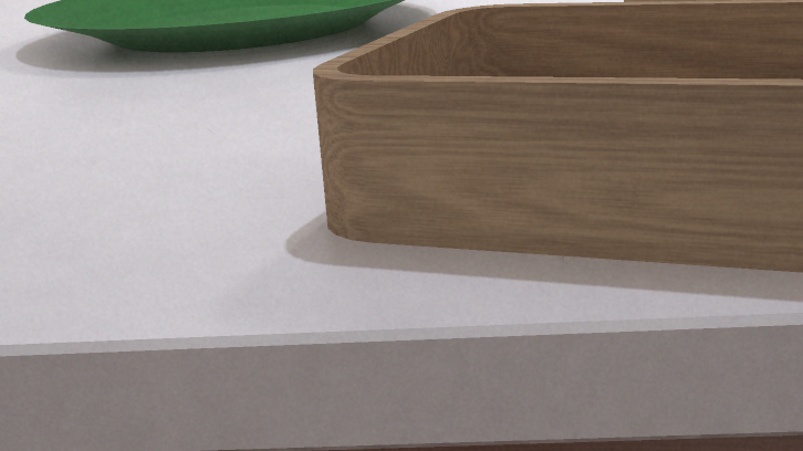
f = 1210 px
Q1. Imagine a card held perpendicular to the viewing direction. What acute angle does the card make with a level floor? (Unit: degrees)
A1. 72 deg

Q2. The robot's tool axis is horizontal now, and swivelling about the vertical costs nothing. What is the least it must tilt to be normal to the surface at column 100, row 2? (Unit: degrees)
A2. 70 deg

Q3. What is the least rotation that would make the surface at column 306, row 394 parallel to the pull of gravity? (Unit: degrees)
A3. 0 deg

